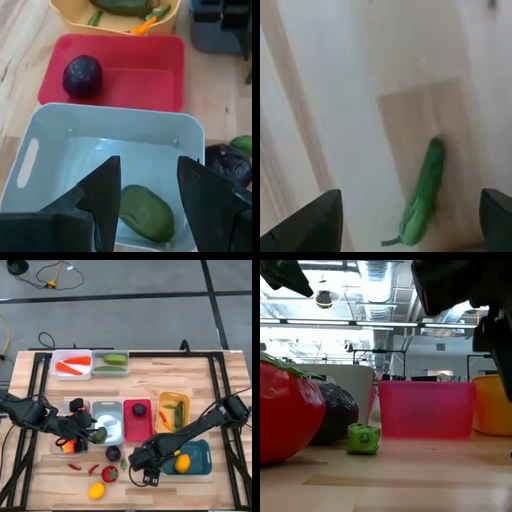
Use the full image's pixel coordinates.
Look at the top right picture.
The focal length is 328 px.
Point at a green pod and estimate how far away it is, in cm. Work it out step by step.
Position in the image: (422, 194)
Endpoints: (401, 243), (445, 148)
Size in the image = √((445 − 401)² + (243 − 148)²) = 105 px
Actual size ≈ 5.1 cm
Distance = focal length × actual size ÷ size in the image = 328 × 5.1 ÷ 105 = 15.9 cm
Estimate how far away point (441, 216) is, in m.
0.159
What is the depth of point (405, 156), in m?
0.154
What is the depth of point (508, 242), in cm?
8.6
